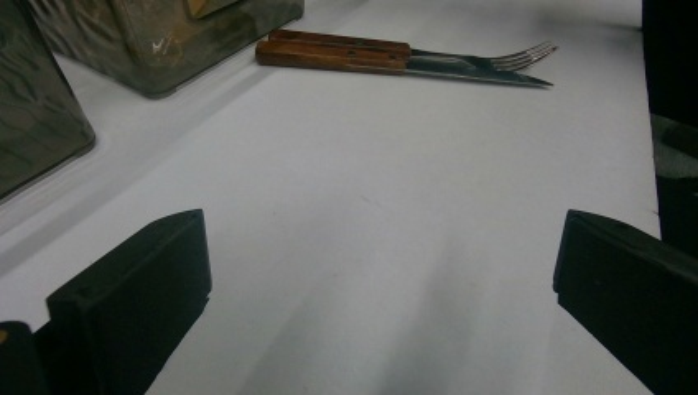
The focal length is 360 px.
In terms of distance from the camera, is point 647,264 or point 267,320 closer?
point 647,264

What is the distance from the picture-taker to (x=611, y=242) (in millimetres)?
68

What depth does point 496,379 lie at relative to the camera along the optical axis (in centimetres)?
12.5

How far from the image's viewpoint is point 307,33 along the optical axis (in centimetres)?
24.6

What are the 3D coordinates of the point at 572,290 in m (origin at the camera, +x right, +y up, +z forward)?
(0.048, -0.020, 0.077)

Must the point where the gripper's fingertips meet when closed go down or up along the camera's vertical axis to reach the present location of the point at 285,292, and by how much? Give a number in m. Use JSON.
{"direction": "down", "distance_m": 0.029}

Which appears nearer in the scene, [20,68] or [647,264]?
[647,264]

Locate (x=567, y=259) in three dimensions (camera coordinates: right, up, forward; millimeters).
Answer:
(47, -13, 77)

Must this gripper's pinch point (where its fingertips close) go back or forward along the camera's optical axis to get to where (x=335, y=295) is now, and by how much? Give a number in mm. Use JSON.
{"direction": "forward", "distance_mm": 25}

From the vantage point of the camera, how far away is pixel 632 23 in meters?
0.354

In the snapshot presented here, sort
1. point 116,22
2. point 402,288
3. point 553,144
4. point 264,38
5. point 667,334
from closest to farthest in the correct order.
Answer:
point 667,334 < point 402,288 < point 116,22 < point 553,144 < point 264,38

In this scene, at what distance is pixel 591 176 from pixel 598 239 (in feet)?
0.513

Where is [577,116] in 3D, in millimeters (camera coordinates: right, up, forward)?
(152, 54, 236)

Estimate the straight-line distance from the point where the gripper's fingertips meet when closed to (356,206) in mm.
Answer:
54

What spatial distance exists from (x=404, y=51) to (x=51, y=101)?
0.650ft

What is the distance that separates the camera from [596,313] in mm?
72

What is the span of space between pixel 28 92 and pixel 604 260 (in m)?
0.195

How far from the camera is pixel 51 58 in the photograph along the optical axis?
14.2cm

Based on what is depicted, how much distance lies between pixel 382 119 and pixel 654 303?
0.166m

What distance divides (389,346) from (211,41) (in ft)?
0.641

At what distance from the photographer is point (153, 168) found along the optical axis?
16.9cm

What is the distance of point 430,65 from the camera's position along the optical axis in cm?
24.5

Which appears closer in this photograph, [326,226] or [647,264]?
[647,264]

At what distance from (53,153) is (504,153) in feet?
0.736

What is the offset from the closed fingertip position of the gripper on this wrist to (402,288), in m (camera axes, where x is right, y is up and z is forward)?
(0.012, -0.029, 0.030)

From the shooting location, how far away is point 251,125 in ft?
0.641

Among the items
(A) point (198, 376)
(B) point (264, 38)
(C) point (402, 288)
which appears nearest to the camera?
(A) point (198, 376)
